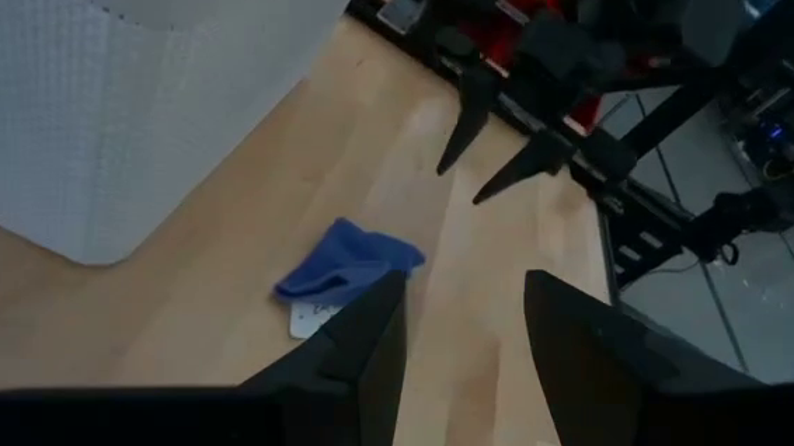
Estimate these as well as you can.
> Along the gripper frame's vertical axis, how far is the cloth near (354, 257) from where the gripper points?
Down 10.6 cm
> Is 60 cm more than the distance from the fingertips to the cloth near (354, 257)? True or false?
True
